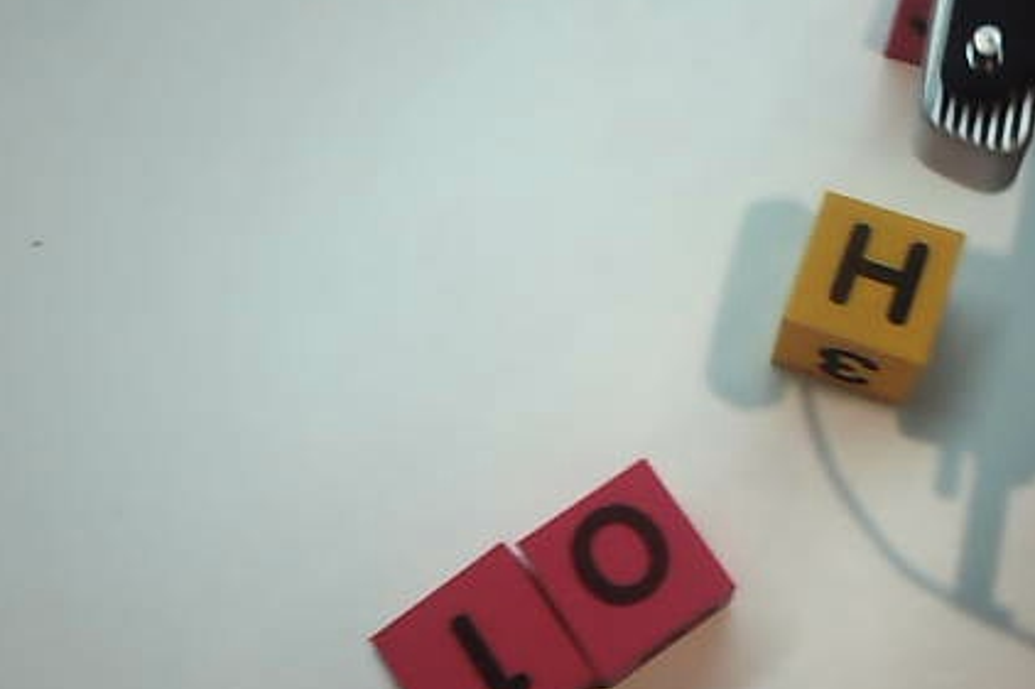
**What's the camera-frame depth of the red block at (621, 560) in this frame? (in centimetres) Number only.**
35.2

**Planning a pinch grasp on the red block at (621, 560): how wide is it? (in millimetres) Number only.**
49

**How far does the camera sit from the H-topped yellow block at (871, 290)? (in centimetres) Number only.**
38.2

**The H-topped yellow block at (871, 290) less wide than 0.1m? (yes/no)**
Yes.

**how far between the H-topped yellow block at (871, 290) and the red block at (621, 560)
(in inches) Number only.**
4.9

